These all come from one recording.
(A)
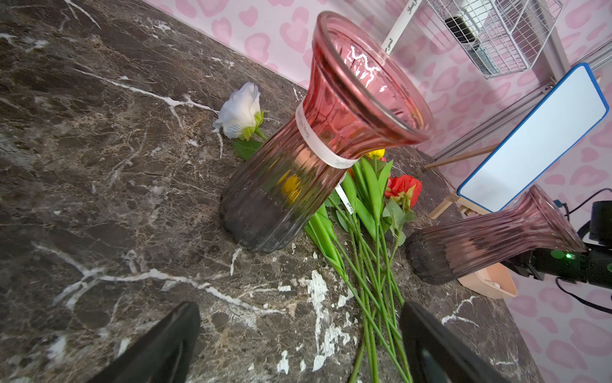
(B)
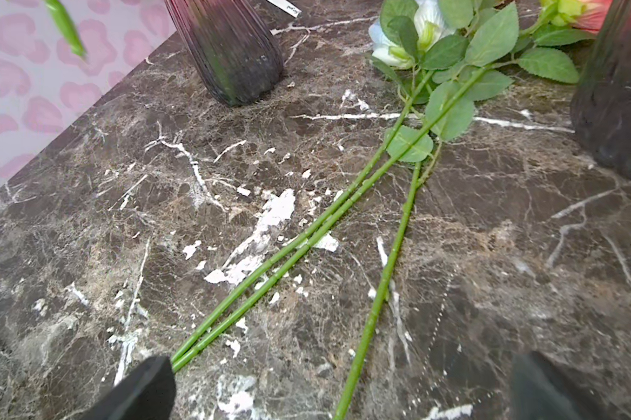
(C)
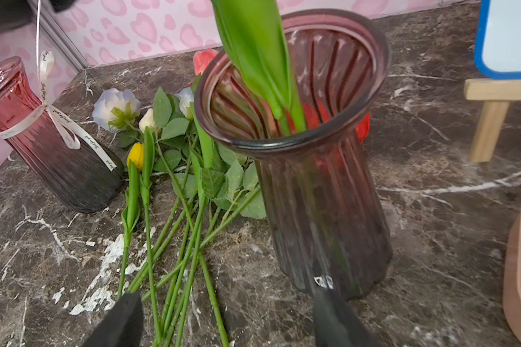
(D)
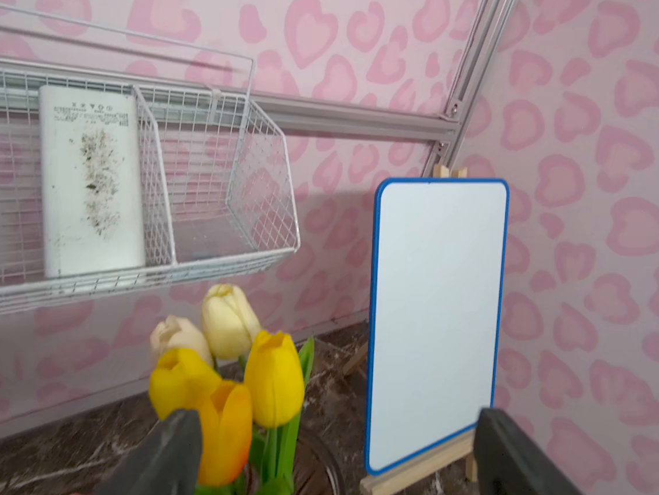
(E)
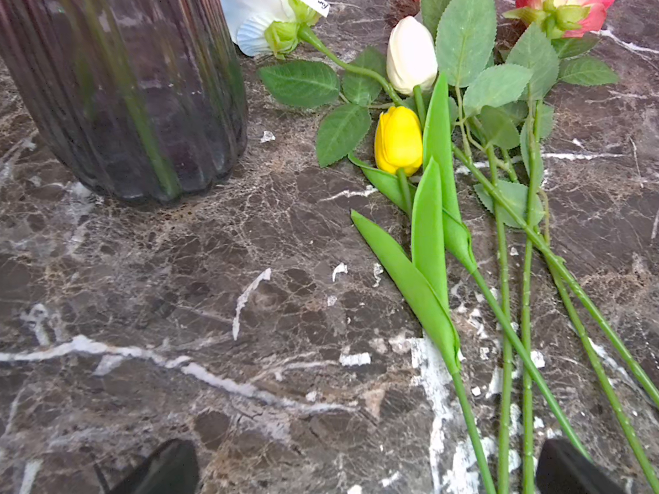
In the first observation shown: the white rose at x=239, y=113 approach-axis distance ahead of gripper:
232 millimetres
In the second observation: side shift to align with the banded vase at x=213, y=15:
left by 134 millimetres
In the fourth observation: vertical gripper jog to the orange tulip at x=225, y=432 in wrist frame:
down by 71 millimetres
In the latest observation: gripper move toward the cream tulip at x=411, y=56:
right by 33 millimetres / up by 83 millimetres / forward by 235 millimetres
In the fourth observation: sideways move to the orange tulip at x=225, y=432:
left by 48 millimetres
